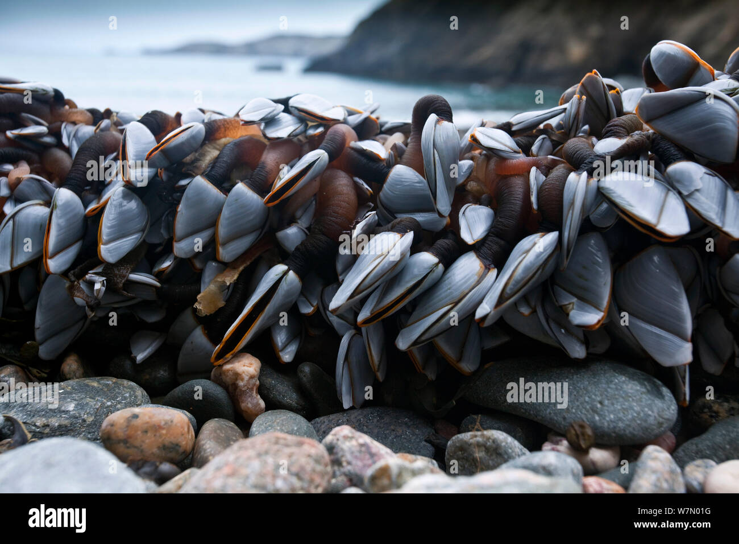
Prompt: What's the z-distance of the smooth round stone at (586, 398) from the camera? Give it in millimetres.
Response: ~330 millimetres.

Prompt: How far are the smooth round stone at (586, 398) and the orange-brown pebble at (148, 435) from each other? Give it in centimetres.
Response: ~25.7 centimetres.

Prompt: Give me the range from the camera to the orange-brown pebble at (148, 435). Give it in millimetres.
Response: ~317 millimetres.

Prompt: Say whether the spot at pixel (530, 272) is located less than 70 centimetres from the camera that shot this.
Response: Yes.

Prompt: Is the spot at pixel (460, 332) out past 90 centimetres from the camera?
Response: No.

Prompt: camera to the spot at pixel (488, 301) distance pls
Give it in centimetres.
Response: ~33.0 centimetres.

